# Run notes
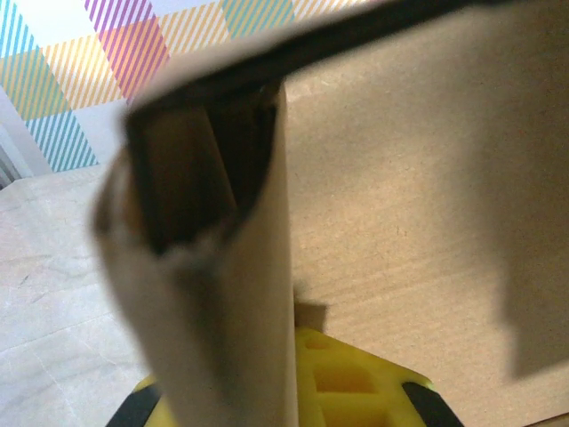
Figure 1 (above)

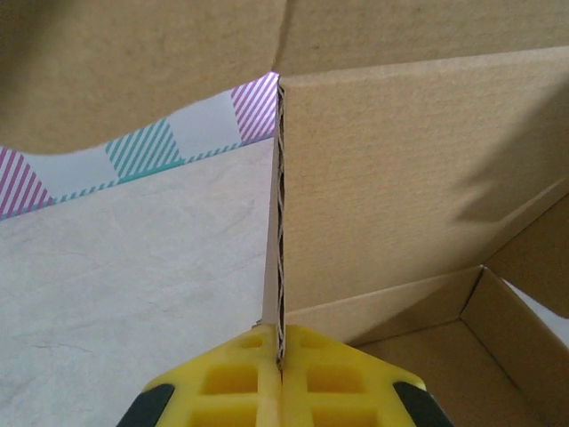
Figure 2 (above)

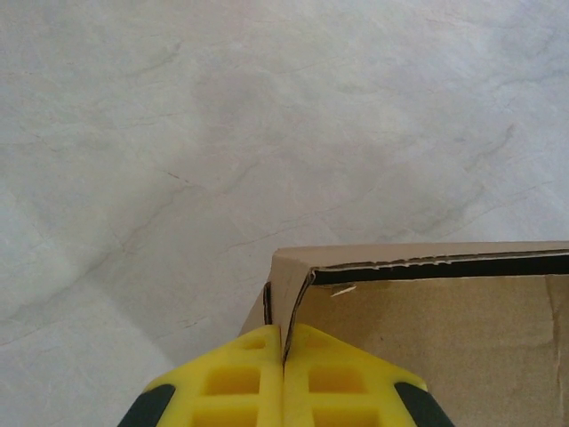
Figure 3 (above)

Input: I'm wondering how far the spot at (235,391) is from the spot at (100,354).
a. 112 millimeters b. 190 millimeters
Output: b.
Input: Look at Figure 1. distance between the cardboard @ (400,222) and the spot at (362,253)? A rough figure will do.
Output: 12 millimeters
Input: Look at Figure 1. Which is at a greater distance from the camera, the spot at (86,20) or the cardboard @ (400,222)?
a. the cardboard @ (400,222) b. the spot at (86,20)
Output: b.
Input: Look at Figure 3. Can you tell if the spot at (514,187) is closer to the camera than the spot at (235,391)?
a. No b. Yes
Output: a.
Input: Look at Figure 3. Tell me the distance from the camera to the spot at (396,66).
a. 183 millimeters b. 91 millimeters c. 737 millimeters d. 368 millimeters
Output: d.
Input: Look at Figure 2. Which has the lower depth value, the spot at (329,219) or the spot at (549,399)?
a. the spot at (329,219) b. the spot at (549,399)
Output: a.
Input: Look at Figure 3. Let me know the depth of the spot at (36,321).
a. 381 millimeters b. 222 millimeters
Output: b.
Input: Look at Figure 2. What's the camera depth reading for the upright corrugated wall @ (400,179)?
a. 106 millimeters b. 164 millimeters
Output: a.
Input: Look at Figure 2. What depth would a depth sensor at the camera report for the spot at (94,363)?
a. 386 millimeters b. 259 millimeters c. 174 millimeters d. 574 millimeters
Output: b.
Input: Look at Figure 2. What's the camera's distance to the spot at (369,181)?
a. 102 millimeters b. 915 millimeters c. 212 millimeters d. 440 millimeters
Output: a.
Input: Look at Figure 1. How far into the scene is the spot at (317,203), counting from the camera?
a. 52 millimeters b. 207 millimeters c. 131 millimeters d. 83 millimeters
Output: d.
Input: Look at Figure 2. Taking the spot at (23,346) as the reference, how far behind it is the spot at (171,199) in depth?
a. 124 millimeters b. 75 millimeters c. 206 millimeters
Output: a.
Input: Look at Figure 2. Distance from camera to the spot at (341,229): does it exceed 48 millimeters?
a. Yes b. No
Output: a.
